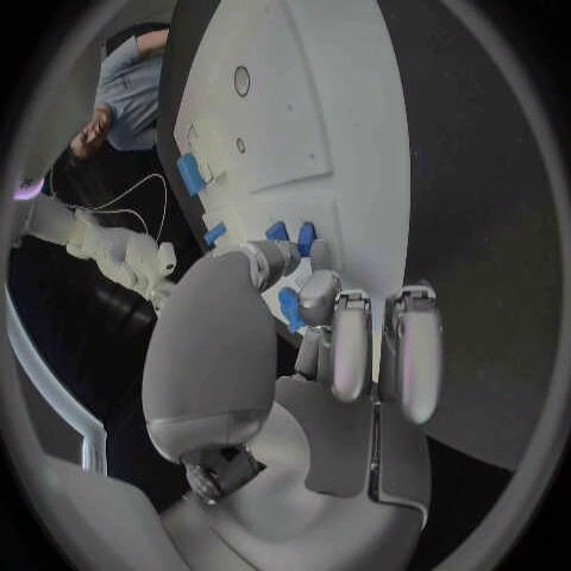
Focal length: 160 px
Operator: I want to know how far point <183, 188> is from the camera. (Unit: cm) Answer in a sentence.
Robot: In camera coordinates, point <183, 188> has a depth of 37.4 cm.
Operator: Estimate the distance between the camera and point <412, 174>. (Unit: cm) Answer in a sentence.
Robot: The scene depth at point <412, 174> is 6.6 cm.
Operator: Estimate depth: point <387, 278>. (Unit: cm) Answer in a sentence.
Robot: The camera's distance to point <387, 278> comes out to 11.3 cm.
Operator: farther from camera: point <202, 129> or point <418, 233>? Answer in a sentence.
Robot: Looking at point <202, 129> and point <418, 233>, the one further back is point <202, 129>.
